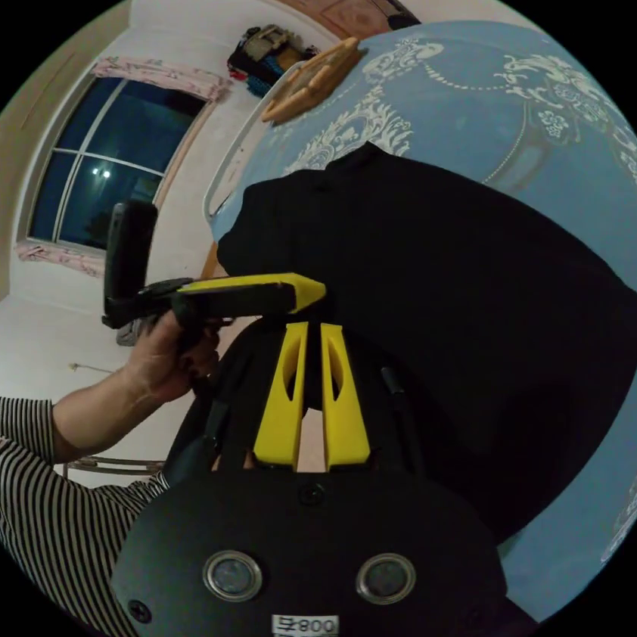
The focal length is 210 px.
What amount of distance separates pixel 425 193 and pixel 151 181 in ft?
15.521

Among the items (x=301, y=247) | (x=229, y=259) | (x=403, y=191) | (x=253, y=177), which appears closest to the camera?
(x=403, y=191)

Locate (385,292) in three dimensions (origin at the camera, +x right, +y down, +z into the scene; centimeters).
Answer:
(8.7, -3.5, 27.0)

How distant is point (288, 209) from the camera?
466 millimetres

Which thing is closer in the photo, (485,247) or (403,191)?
(485,247)

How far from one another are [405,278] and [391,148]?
11.85 inches

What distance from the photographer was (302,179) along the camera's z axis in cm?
46.6

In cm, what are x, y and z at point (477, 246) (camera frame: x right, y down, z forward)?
(18.0, -8.4, 19.6)

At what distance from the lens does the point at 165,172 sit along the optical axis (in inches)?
110.04

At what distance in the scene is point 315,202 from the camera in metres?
0.403

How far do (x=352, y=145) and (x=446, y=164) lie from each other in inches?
10.76

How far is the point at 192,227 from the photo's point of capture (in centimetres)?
344.9

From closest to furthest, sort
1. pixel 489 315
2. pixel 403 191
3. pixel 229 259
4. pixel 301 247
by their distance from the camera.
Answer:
1. pixel 489 315
2. pixel 403 191
3. pixel 301 247
4. pixel 229 259

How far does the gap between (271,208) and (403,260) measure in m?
0.413

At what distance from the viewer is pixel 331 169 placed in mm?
393

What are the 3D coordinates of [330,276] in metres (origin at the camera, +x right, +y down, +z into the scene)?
(0.019, -0.068, 0.339)

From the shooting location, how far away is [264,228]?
0.517 meters

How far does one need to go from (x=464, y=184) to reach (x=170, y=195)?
443.4 cm

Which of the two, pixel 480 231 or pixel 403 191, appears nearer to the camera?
pixel 480 231

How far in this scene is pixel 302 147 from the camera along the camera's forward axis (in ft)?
1.994

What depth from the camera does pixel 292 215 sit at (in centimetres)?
44.8

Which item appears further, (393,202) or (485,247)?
(393,202)

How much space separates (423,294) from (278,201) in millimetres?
449
